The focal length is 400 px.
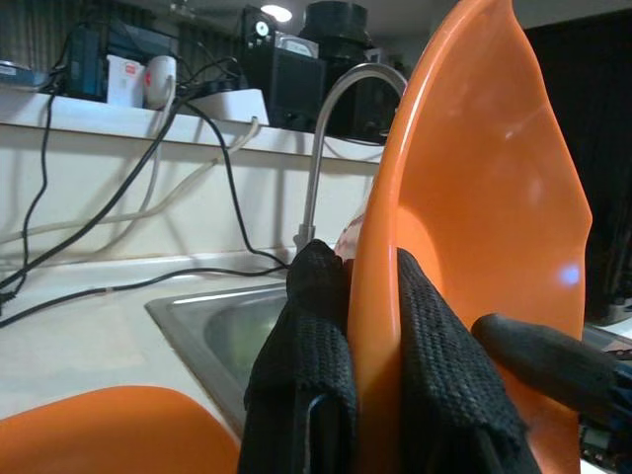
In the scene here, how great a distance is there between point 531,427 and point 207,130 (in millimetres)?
509

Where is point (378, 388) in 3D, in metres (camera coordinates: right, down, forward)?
(0.009, 0.023, 0.061)

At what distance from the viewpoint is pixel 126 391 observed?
30.3cm

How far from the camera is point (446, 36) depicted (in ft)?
0.305

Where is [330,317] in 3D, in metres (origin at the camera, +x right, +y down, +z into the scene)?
(0.002, 0.013, 0.067)

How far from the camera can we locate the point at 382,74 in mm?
529

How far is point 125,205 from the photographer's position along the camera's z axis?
53.4 cm

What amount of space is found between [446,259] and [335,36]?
0.735 metres

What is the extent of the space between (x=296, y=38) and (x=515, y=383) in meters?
0.730

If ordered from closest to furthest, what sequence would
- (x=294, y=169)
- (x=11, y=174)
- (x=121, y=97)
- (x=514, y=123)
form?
1. (x=514, y=123)
2. (x=11, y=174)
3. (x=121, y=97)
4. (x=294, y=169)

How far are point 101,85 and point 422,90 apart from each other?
0.560m

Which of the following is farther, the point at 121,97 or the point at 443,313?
the point at 121,97

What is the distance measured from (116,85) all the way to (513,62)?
0.530 m

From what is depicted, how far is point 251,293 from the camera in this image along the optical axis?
1.905 feet

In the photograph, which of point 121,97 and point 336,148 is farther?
point 336,148

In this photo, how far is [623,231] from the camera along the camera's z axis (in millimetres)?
577

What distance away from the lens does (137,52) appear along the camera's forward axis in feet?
1.747

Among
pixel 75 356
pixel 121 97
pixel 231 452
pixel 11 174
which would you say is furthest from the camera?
pixel 121 97

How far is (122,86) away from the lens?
532mm

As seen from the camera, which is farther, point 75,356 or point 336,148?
point 336,148

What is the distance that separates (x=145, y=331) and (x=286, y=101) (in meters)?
0.494

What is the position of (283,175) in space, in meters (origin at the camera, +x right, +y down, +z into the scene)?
(-0.059, -0.111, 0.685)

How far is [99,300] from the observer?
50.0cm
